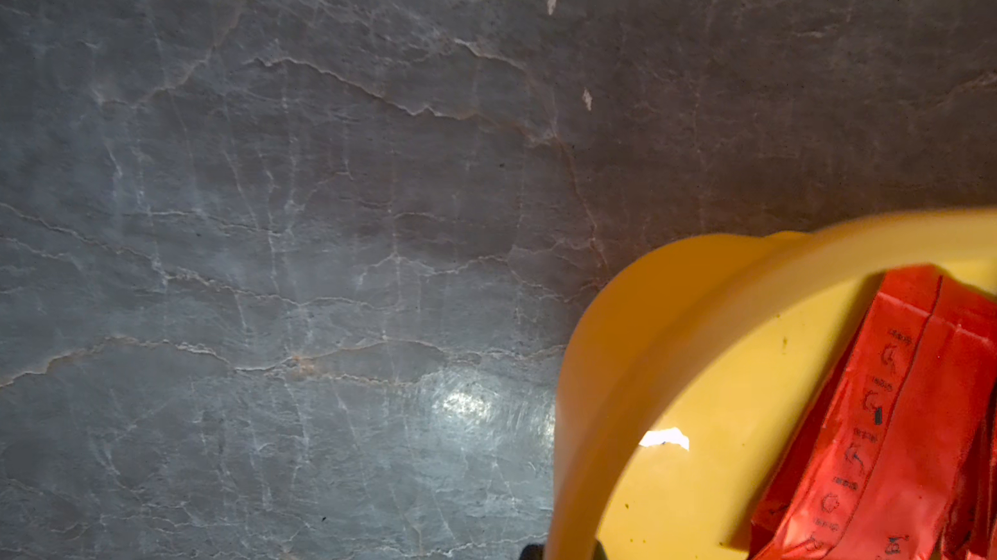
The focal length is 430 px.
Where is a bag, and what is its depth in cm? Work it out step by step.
Pixel: (846, 522)
Edges: (811, 406), (955, 482)
Apparent size = √((955 - 811)² + (482 - 406)²) = 163 px
Real size ≈ 5.1 cm
Distance = focal length · real size / apparent size = 430 · 5.1 / 163 = 13.5 cm
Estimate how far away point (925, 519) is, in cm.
13.3
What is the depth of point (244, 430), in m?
0.173
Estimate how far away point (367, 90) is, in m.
0.141
